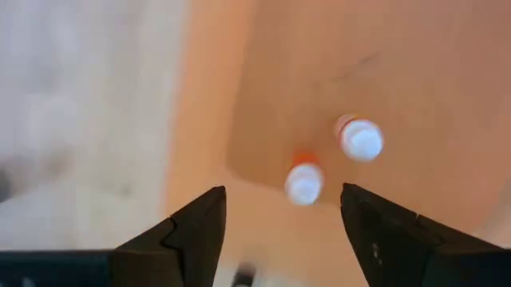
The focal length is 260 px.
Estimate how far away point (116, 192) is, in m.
0.194
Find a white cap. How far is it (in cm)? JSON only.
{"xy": [304, 182], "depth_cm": 12.7}
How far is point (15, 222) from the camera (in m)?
0.222
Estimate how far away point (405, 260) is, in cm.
6.6
